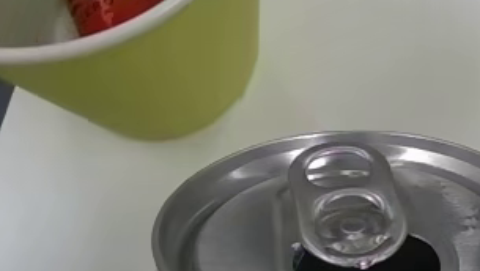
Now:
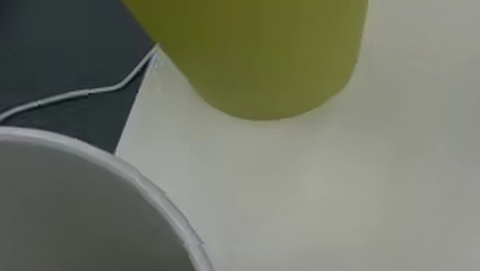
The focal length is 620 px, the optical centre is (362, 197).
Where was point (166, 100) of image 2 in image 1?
[41, 113]
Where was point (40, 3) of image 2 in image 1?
out of view
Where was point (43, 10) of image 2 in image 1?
out of view
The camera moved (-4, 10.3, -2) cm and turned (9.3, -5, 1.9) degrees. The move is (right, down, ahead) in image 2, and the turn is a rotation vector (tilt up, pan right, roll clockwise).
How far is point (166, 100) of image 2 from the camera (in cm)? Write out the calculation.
In image 1: (41, 113)
Lens distortion: small
Corrected for the turn = (41, 113) rotated by (-9.3, 5, -1.9) degrees = (108, 225)
Shift in y = 225 - 100 = 125 px
Pixels from centre = 225 - 197 = 28 px
Depth = (focal length · move down - pixels from centre · move ahead) / shift = (620 · 10.3 - 28 · (-2)) / 125 = (6386 - (-56)) / 125 = 6442 / 125 = 51.5 cm
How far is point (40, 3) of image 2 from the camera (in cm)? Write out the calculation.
In image 1: out of view, so can't triangulate
Estimated depth ≈ 145.9 cm
